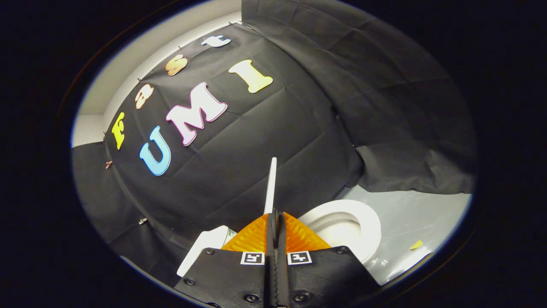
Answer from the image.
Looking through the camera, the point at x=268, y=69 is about 64.5 cm away.
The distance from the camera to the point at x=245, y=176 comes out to 68.6 cm.
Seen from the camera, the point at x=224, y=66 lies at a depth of 63.5 cm.
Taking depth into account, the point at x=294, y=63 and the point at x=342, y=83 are 31.5 cm apart.
